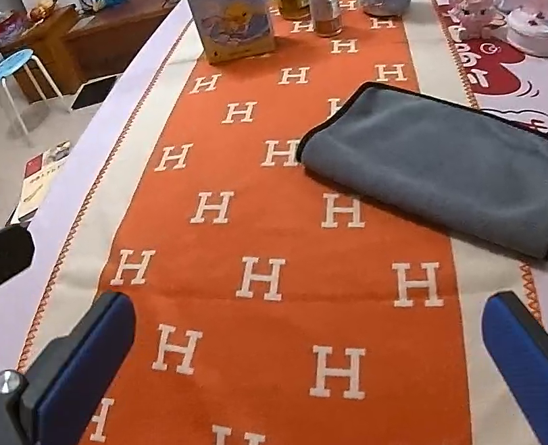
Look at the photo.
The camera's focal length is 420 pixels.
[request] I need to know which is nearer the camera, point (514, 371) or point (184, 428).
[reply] point (514, 371)
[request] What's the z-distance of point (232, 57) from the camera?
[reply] ~67.5 cm
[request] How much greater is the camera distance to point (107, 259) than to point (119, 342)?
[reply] ~35.1 cm
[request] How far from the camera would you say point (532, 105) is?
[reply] ~46.9 cm
